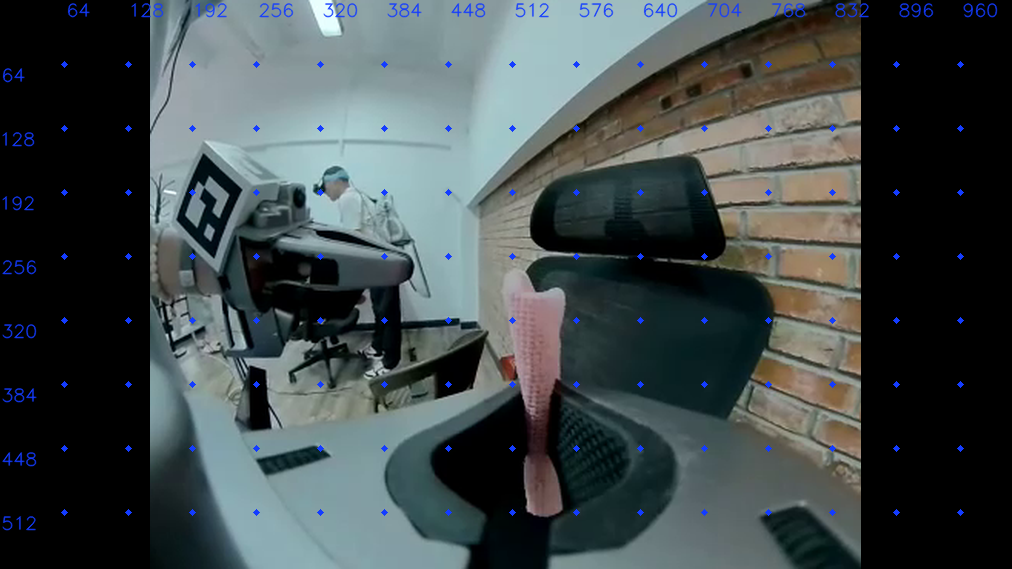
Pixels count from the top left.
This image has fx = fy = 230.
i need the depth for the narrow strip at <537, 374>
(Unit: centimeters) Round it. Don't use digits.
nine centimetres
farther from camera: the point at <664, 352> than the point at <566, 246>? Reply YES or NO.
NO
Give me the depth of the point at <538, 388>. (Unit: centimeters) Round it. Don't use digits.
nine centimetres
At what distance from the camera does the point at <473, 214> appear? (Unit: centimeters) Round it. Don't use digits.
two hundred sixty-seven centimetres
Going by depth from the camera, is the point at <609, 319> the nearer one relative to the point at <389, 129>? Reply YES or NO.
YES
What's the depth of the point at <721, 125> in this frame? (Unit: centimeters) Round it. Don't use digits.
twenty-seven centimetres
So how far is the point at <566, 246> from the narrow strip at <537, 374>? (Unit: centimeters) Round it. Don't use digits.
forty-three centimetres
